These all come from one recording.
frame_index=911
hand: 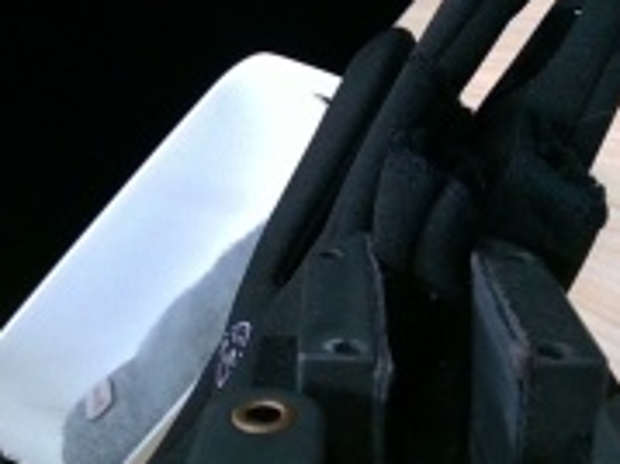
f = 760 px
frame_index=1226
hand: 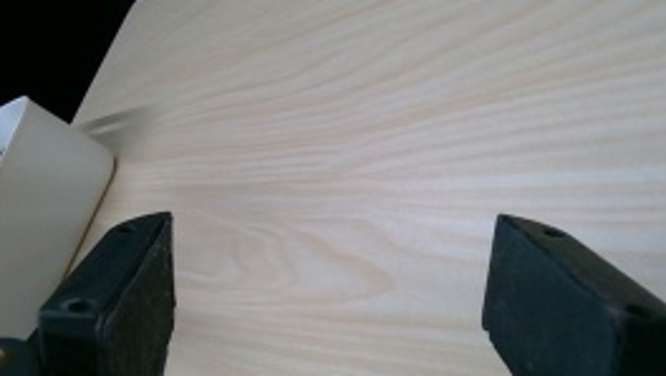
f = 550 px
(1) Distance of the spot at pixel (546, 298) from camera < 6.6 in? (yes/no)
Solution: Yes
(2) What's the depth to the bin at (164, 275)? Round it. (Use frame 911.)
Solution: About 19 in.
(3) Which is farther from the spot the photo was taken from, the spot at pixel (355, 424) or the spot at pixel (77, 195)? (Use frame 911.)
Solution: The spot at pixel (77, 195) sits farther back.
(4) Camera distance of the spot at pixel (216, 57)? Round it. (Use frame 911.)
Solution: It's 43 in away.
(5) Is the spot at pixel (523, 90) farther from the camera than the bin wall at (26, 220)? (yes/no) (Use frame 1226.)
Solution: No
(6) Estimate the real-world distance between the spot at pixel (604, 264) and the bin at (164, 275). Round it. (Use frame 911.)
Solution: Roughly 11 in in a straight line.
